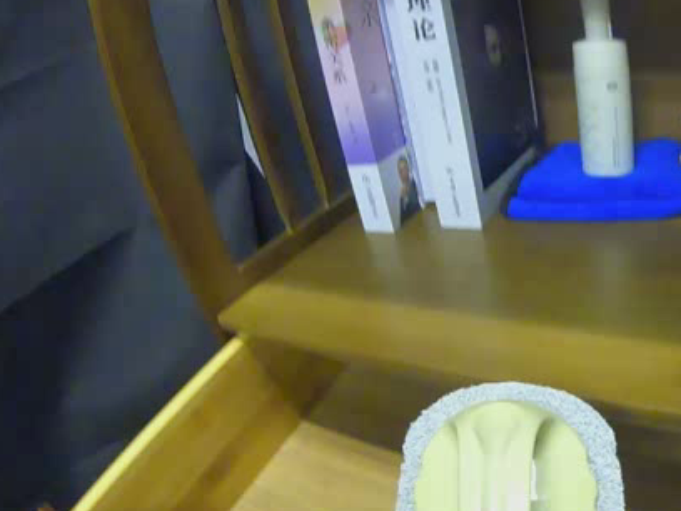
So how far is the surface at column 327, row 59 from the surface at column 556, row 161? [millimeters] around 208 millimeters
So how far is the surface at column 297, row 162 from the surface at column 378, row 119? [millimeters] around 91 millimeters
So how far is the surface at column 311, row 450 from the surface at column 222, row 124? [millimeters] around 659 millimeters
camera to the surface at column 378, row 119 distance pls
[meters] around 0.389 meters
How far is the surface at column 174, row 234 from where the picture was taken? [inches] around 13.8 inches
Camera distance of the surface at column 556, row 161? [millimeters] around 423 millimeters
